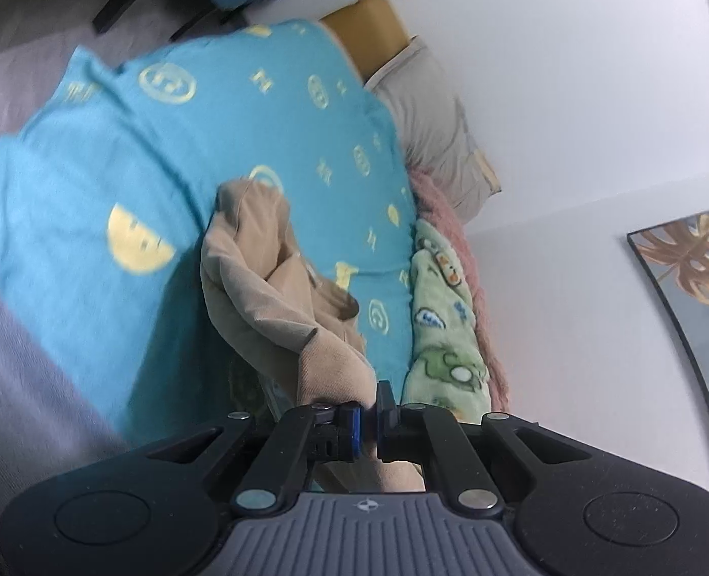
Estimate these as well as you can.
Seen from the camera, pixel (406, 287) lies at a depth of 37.2in.
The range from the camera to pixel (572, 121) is 47.8in.
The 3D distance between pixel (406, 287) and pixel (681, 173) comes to 59.1in.
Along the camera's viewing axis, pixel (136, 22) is 28.8in out.
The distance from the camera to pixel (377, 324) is 29.7in.
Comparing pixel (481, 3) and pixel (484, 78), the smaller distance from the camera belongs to pixel (481, 3).
